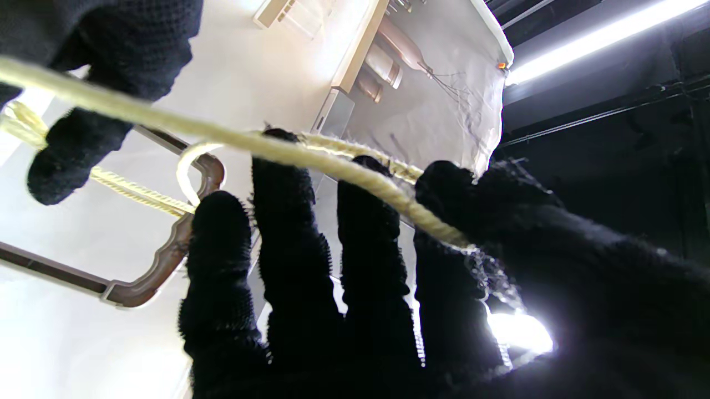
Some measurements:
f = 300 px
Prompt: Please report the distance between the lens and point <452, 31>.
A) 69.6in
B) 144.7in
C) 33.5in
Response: C

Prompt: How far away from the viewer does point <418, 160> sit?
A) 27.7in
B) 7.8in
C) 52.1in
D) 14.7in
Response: A

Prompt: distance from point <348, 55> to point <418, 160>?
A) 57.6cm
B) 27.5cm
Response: B

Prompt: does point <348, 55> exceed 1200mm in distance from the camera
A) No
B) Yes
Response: A

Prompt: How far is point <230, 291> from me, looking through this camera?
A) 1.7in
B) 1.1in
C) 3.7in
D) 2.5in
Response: C

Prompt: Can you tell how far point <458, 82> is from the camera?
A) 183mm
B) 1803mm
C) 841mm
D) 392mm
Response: C

